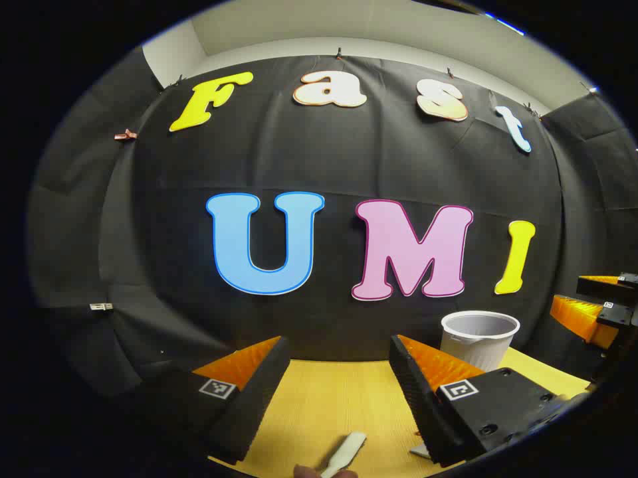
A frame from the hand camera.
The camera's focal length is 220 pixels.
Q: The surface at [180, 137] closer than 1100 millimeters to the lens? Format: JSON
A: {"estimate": true}
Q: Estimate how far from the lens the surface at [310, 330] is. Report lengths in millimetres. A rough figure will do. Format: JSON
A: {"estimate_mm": 547}
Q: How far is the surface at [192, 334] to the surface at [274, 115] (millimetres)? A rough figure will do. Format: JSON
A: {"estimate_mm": 808}
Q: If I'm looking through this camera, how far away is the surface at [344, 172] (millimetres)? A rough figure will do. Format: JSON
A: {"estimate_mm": 499}
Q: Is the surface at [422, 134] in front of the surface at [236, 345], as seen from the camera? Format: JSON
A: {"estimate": true}
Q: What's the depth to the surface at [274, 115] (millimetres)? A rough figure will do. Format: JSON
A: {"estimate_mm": 499}
